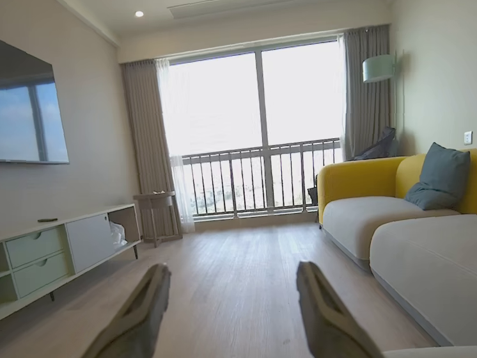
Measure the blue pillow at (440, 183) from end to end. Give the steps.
Real size: about 32.4 cm
Edge pixels: (427, 210), (457, 150)
Size in the image = sqrt((457 - 427)^2 + (210 - 150)^2) = 67 px
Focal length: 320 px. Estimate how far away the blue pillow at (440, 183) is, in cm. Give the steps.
Depth = focal length * real size / size in the image = 320 * 32.4 / 67 = 154.7 cm
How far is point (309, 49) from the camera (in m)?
3.368
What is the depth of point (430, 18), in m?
2.312
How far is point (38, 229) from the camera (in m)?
1.577
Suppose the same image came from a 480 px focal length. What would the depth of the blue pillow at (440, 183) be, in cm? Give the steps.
Depth = focal length * real size / size in the image = 480 * 32.4 / 67 = 232.1 cm
